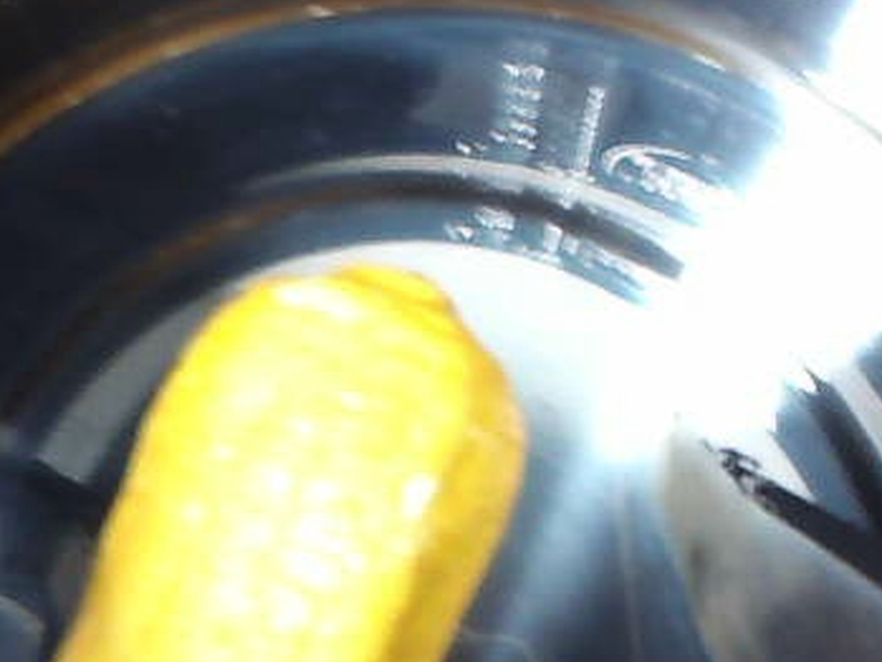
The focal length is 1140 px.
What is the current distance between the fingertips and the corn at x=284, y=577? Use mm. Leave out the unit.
23

